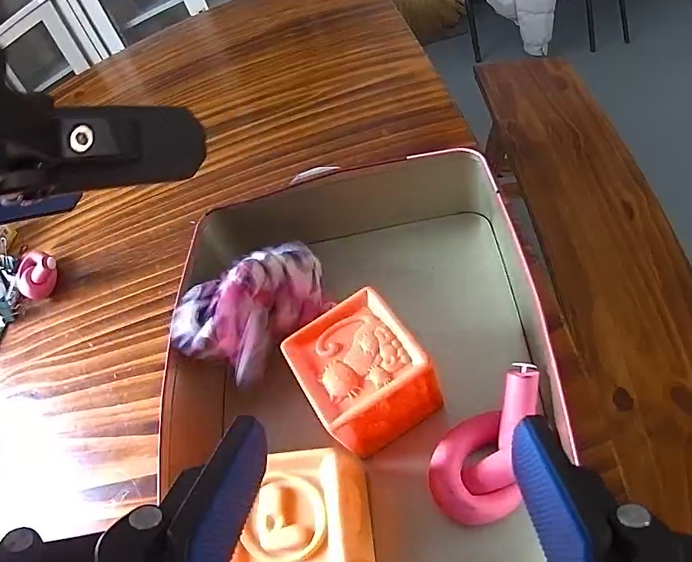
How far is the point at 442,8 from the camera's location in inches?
67.13

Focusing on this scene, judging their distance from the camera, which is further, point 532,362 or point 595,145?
point 595,145

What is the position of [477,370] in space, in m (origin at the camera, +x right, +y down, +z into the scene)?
(0.067, 0.046, 0.232)

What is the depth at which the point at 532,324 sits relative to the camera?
0.685 feet

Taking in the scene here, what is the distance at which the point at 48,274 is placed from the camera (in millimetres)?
365

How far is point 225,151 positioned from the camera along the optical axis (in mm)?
413

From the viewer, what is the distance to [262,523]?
166 millimetres

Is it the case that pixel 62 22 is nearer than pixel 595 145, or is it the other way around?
pixel 595 145

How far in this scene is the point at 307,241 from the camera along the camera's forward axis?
308 mm

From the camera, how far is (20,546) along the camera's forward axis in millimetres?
63

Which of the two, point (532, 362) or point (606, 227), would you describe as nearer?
point (532, 362)

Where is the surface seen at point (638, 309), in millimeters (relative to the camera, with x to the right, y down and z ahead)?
(370, 33, 514)

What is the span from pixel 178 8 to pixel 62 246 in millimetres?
1466

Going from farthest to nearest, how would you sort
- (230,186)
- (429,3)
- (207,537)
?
(429,3)
(230,186)
(207,537)

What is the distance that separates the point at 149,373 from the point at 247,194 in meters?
0.16

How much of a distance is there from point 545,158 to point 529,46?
1135 mm

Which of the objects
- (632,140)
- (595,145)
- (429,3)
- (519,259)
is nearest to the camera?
(519,259)

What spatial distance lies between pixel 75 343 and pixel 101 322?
3.1 cm

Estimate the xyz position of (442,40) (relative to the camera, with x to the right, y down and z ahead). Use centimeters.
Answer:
(38.7, -103.1, 178.0)

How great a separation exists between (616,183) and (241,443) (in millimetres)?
720

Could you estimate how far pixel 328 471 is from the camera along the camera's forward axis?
172 mm

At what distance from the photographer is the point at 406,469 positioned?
8.36 inches

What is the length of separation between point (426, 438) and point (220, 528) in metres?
0.15
